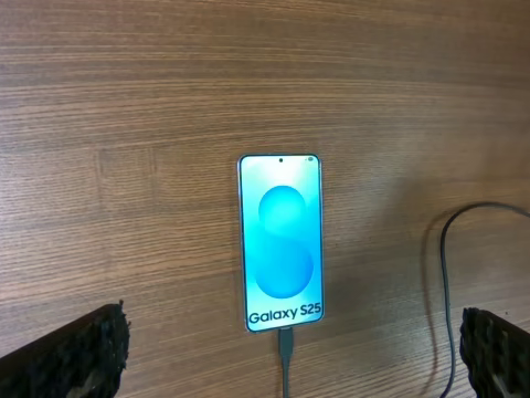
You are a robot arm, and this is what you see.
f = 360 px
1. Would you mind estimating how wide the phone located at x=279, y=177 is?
68 millimeters.
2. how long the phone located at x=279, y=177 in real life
144 millimeters.
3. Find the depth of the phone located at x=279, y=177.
295 millimeters.
